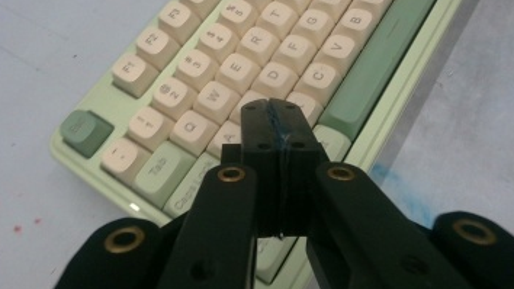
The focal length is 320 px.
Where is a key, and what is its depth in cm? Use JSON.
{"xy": [193, 129], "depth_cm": 14.5}
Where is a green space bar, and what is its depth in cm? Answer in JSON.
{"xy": [360, 89], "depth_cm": 14.3}
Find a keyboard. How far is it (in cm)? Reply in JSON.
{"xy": [314, 39], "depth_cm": 15.8}
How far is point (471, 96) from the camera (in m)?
0.162
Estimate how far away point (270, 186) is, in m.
0.086
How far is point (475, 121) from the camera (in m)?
0.156
